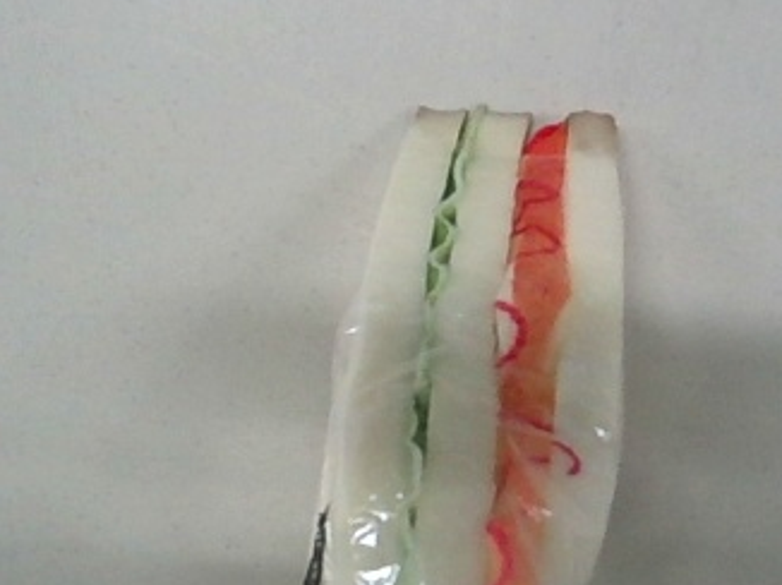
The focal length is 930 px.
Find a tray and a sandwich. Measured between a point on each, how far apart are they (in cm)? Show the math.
Tray: pixel (20, 245), depth ≈ 21.4 cm
Sandwich: pixel (468, 487), depth ≈ 15.1 cm
Offset across the image ≈ 11.6 cm
Depth offset = 21.4 - 15.1 = 6.3 cm
Total distance = sqrt(offset across the image^2 + depth offset^2) = sqrt(11.6^2 + 6.3^2) = 13.2 cm
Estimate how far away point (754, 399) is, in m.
0.23
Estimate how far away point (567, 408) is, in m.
0.16
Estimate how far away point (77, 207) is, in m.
0.21
